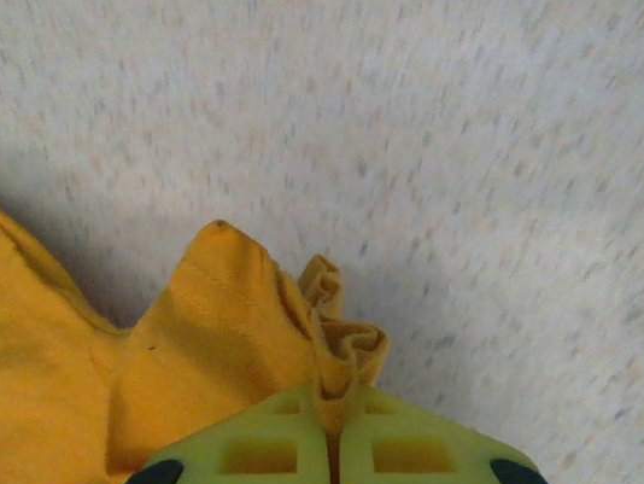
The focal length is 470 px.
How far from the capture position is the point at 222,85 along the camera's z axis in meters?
0.201

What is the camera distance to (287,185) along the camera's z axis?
193 mm

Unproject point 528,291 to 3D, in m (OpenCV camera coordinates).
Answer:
(0.077, 0.018, 0.174)

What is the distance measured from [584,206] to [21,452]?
0.811 feet

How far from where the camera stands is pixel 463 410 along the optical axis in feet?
0.572

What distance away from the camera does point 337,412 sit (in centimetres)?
7.6

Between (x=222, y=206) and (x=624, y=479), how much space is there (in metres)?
0.180

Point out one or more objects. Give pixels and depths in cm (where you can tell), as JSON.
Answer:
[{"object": "t-shirt", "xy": [344, 357]}, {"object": "cloth", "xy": [86, 377], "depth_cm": 19.4}]

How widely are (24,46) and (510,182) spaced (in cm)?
22.6

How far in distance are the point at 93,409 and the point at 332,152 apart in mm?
143

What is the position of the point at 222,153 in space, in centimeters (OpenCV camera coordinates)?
(-4.2, -3.7, 19.9)

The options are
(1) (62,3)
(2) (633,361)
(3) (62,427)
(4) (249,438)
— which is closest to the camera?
(4) (249,438)

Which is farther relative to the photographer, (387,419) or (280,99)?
(280,99)

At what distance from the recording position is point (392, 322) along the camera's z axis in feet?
0.595

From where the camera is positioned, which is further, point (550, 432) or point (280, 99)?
point (280, 99)

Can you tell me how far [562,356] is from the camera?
0.559 ft

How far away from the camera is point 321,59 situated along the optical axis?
0.195 meters

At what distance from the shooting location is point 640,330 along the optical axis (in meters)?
0.167
